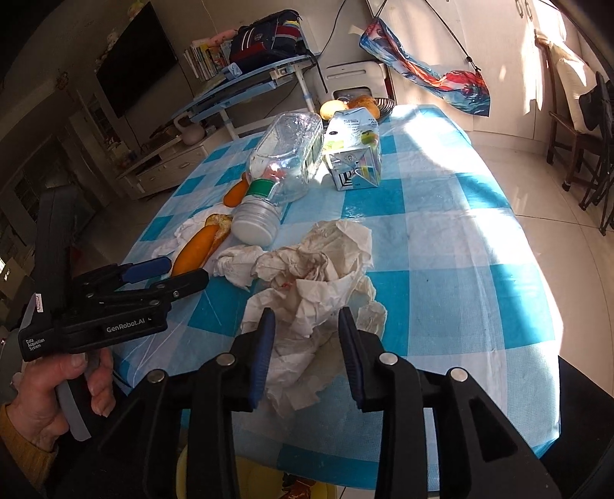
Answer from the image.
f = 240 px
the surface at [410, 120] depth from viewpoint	28.7cm
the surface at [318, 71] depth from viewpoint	85.0cm
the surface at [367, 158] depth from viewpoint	18.8cm
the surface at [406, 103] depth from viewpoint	88.0cm
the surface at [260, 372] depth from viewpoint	7.2cm
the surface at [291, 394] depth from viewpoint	10.7cm
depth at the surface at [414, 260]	14.1cm
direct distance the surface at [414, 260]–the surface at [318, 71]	112.1cm
